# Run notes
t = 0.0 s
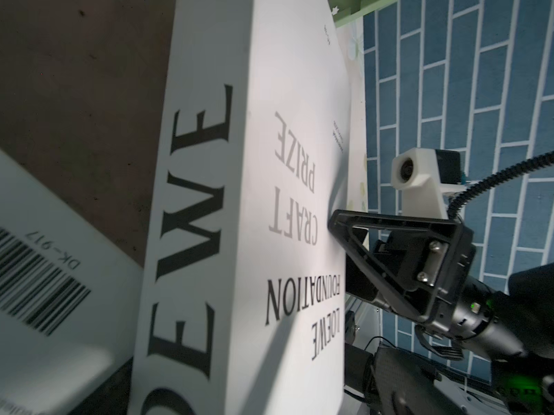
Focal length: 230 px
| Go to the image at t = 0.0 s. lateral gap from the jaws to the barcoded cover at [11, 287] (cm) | left by 8 |
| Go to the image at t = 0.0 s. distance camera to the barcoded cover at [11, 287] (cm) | 8 |
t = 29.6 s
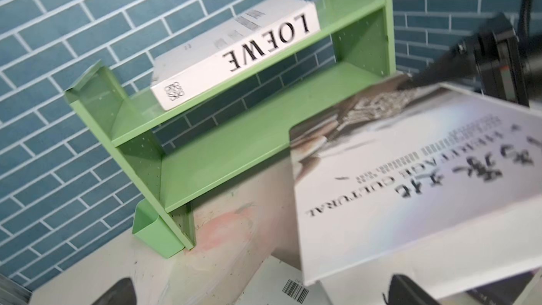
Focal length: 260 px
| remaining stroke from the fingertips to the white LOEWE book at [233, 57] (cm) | 34 |
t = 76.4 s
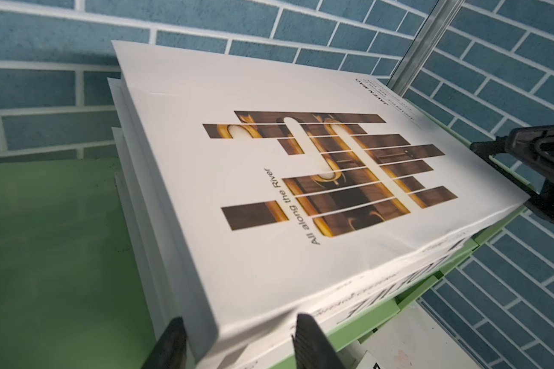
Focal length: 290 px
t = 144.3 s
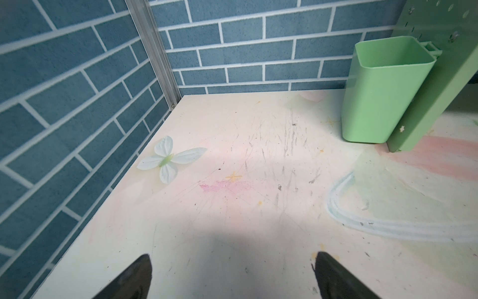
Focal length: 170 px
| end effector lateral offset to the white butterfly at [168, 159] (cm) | left by 11 |
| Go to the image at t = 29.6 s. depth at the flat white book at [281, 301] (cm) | 34 |
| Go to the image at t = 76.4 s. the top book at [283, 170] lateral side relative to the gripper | right |
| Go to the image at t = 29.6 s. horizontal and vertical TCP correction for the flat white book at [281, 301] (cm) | right by 3, down by 25 |
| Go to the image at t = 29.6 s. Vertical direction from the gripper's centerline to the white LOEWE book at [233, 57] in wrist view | up |
